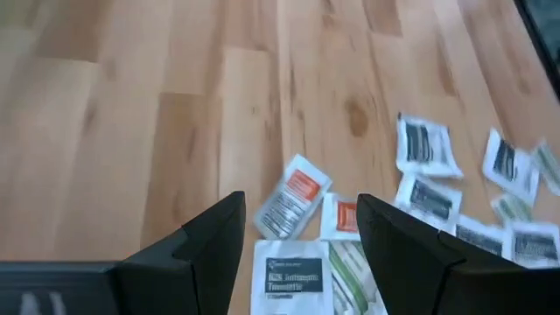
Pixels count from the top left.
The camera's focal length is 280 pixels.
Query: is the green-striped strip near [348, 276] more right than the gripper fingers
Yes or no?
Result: yes
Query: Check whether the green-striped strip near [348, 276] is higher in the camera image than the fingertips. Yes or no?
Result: no
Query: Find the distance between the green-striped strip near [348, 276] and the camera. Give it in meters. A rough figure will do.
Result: 0.18 m
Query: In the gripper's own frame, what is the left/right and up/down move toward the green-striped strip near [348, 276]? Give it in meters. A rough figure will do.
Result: 0.03 m right; 0.08 m down
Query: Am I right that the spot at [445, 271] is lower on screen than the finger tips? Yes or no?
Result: yes
